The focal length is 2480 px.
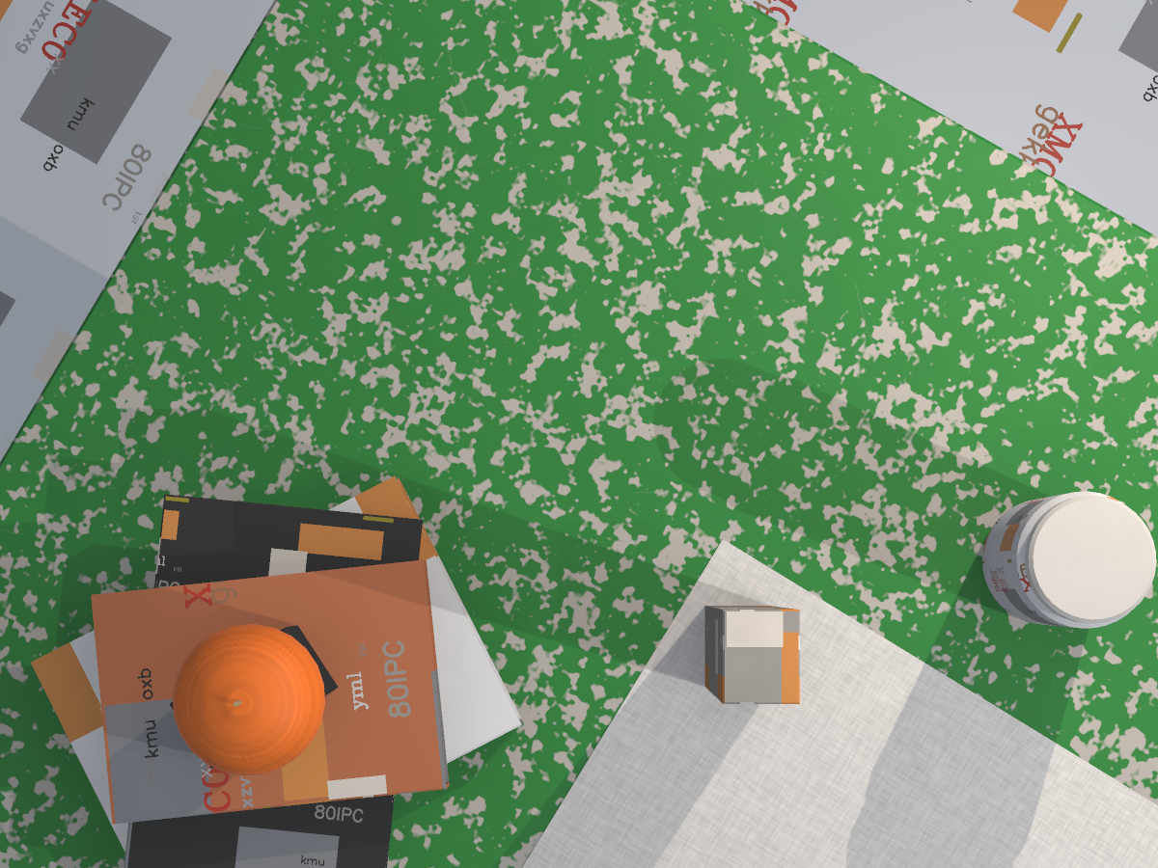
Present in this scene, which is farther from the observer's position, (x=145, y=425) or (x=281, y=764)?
(x=145, y=425)

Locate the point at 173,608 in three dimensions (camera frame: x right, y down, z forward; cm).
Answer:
(-21.1, 9.1, 128.8)

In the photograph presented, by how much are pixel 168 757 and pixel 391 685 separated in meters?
0.121

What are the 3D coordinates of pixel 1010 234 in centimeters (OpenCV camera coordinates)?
(23.7, -11.0, 136.2)

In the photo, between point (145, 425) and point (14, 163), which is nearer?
point (145, 425)

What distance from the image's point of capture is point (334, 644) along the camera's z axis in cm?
128.6

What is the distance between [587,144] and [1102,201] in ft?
2.596

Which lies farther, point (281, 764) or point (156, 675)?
point (156, 675)

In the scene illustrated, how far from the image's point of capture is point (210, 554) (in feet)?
4.310

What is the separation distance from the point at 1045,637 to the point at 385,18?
497mm

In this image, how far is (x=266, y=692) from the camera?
1166 millimetres

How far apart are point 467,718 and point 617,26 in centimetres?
38.9

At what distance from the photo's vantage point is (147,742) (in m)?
1.284

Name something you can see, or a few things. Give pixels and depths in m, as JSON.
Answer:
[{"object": "book", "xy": [361, 717], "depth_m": 1.284}, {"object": "box", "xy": [753, 654], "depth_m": 1.158}]

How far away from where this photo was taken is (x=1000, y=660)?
1348 mm

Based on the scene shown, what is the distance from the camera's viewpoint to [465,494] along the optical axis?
135.6 cm

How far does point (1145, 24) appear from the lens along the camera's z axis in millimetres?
2042

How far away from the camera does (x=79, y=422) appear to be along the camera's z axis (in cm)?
136.0
